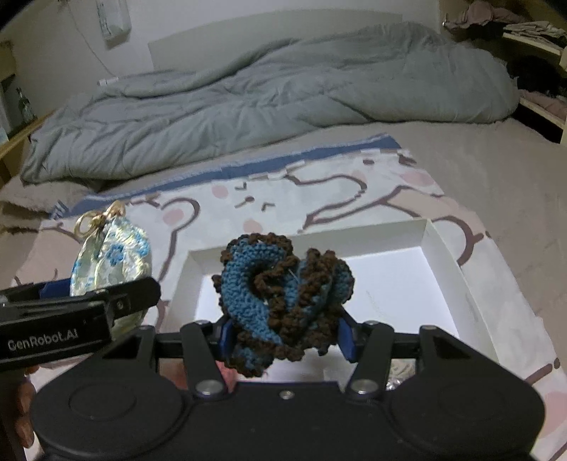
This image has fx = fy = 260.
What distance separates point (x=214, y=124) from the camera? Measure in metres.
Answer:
0.632 metres
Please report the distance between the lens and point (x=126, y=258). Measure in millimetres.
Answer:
147 millimetres
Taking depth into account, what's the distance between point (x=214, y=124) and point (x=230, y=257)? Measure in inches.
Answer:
25.0 inches
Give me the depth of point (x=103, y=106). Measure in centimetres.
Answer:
66.9 centimetres
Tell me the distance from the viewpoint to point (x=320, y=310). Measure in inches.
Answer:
4.5 inches
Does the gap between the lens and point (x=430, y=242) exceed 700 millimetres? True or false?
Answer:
False
